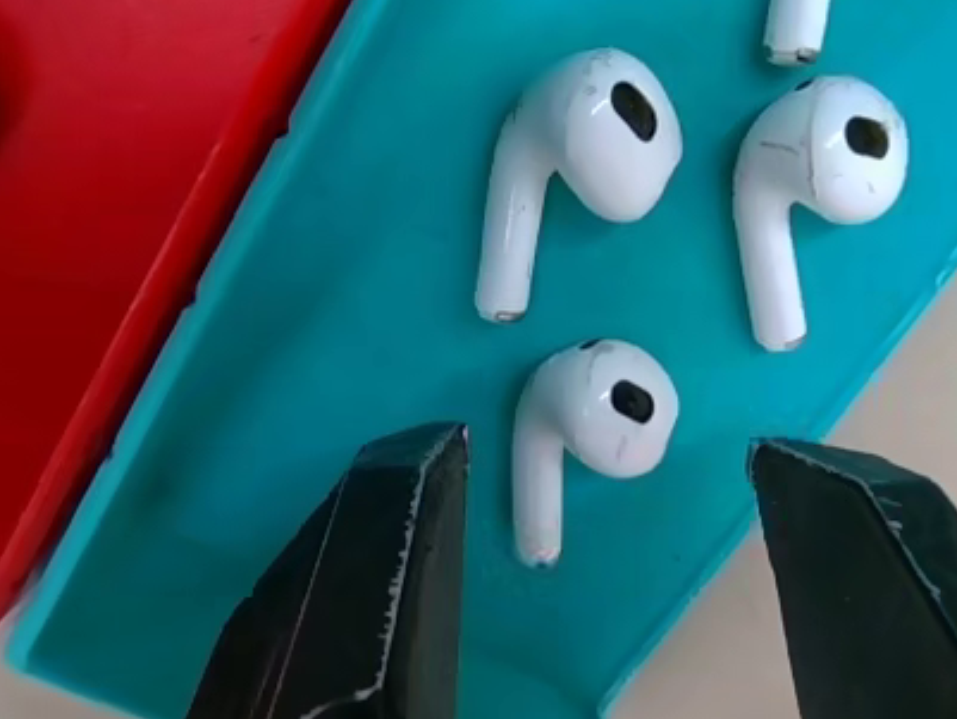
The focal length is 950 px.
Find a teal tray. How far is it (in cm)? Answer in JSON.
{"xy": [332, 333], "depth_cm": 11.3}
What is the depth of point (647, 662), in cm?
13.5
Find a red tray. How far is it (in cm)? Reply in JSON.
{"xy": [158, 25], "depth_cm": 9.5}
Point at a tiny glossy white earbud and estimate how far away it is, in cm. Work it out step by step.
Location: (602, 404)
Edges: (513, 496), (655, 361)
Apparent span = √((655 − 513)² + (496 − 361)²) = 196 px
True span ≈ 2.5 cm
Distance from the camera = focal length × true span ÷ apparent span = 950 × 2.5 ÷ 196 = 12.1 cm
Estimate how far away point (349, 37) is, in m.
0.094
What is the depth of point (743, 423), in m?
0.128
